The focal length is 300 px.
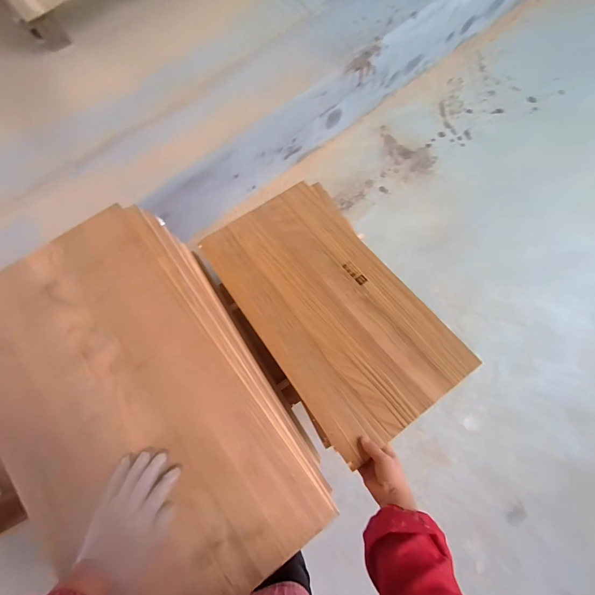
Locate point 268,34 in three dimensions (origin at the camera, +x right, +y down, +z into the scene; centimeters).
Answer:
(-11.4, -104.0, 119.9)

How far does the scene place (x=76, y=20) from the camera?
1097 mm

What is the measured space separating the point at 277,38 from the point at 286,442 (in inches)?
56.71

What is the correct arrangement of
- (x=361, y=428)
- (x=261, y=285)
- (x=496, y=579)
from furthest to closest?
(x=496, y=579), (x=261, y=285), (x=361, y=428)

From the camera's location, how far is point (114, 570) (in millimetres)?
401

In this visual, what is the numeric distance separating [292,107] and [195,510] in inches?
48.35

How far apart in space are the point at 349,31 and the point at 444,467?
65.48 inches

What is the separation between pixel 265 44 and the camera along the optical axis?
1195 mm

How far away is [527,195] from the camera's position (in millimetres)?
1498

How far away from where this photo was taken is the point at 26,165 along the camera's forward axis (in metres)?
1.07

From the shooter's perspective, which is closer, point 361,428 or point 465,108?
point 361,428

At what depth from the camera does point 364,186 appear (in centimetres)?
137.3

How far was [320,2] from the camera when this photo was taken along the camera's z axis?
1.23 meters

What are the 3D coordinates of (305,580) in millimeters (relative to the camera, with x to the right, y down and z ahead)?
(18, 651, 696)

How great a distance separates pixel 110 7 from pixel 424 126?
136.3 cm

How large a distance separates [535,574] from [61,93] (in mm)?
2431

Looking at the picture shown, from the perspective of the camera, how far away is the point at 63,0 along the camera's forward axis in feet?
3.42

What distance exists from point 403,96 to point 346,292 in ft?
4.24

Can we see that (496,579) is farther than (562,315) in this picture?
No

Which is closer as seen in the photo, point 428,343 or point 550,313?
point 428,343

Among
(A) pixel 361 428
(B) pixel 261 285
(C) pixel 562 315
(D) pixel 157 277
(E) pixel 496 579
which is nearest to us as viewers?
(D) pixel 157 277

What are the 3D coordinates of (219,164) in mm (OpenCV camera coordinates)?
(-288, -490, 1114)

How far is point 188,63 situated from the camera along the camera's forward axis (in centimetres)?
117.9
